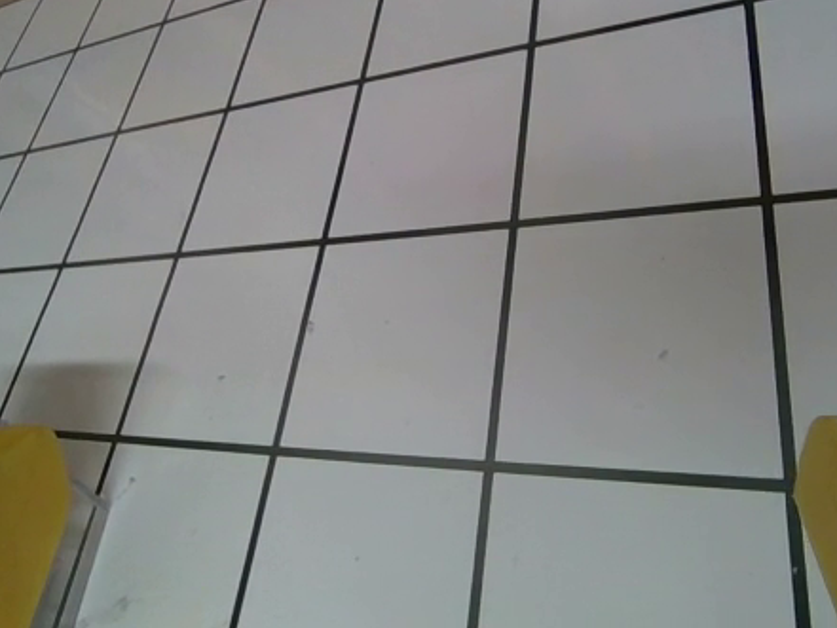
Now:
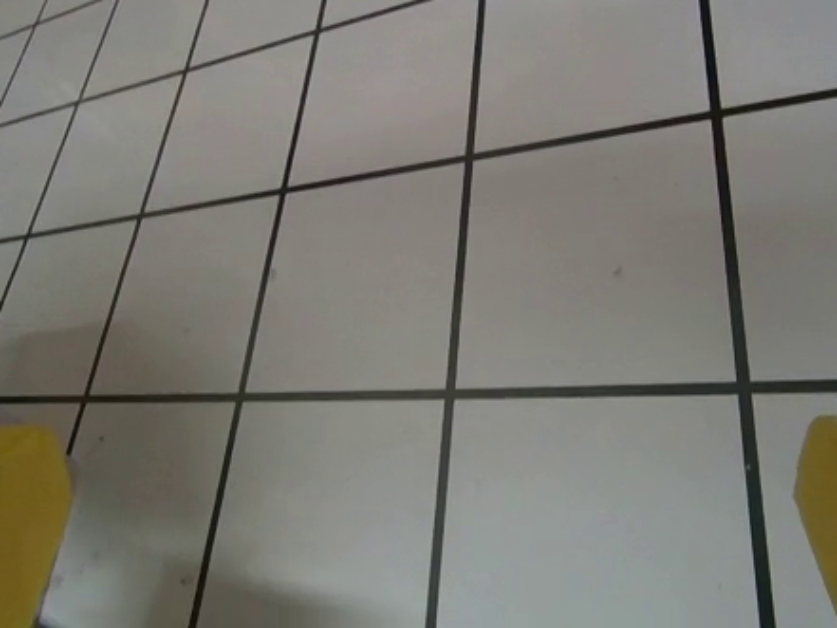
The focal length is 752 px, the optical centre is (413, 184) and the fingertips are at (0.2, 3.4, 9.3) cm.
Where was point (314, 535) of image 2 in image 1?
[344, 601]
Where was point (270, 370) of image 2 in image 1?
[305, 426]
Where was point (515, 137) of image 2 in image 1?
[561, 207]
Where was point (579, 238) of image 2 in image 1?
[626, 315]
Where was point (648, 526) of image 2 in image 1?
[691, 623]
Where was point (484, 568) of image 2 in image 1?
out of view
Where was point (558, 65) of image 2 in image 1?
[607, 136]
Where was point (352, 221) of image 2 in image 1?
[393, 278]
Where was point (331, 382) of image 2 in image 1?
[367, 443]
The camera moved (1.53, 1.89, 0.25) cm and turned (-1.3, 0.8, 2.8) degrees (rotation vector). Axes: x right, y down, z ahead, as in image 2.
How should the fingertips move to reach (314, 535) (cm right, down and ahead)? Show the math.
Same point in image 1: (344, 601)
Lens distortion: small
Corrected for the turn = (344, 601) rotated by (1.3, -0.8, -2.8) degrees = (354, 583)
Disparity in y = 583 - 535 = 48 px
Pixels from centre = 583 - 184 = 399 px
Depth = (focal length * move down - pixels from centre * move ahead) / disparity = (752 * 1.89 - 399 * 0.25) / 48 = (1421.28 - 99.75) / 48 = 1321.53 / 48 = 27.5 cm
Right of the camera = (x - centre x) * depth / focal length = (314 - 413) * 27.5 / 752 = -3.6 cm
Down from the camera = (y - centre y) * depth / focal length = (535 - 184) * 27.5 / 752 = 12.8 cm
Offset = (right, down, depth) - fingertips = (-3.6, 12.8, 27.5) - (0.2, 3.4, 9.3) = (-3.8, 9.4, 18.2) cm
Between the fingers? no
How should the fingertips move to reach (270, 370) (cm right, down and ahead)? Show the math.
Same point in image 1: (305, 426)
Lens distortion: small
Corrected for the turn = (305, 426) rotated by (1.3, -0.8, -2.8) degrees = (307, 413)
Disparity in y = 413 - 370 = 43 px
Pixels from centre = 413 - 184 = 229 px
Depth = (focal length * move down - pixels from centre * move ahead) / disparity = (752 * 1.89 - 229 * 0.25) / 43 = (1421.28 - 57.25) / 43 = 1364.03 / 43 = 31.7 cm
Right of the camera = (x - centre x) * depth / focal length = (270 - 413) * 31.7 / 752 = -6.0 cm
Down from the camera = (y - centre y) * depth / focal length = (370 - 184) * 31.7 / 752 = 7.8 cm
Offset = (right, down, depth) - fingertips = (-6.0, 7.8, 31.7) - (0.2, 3.4, 9.3) = (-6.2, 4.4, 22.4) cm
Between the fingers? no
